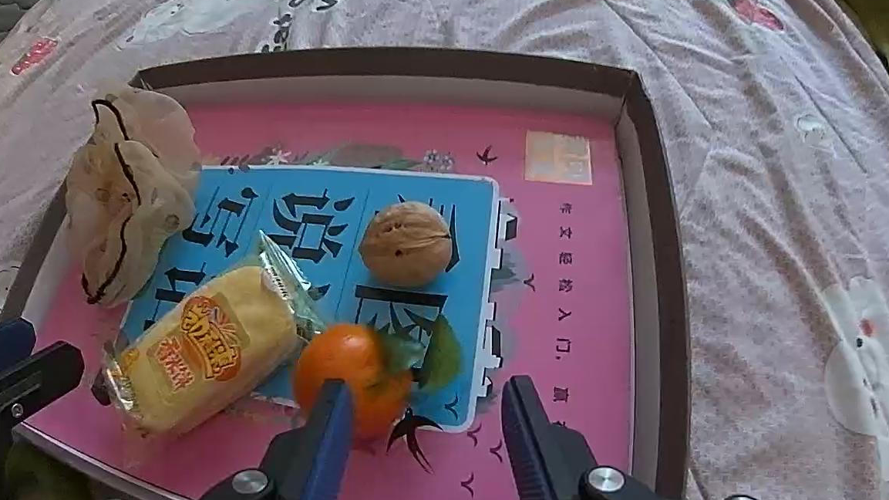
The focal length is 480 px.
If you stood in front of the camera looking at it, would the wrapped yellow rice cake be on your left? no
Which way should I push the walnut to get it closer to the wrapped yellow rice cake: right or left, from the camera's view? left
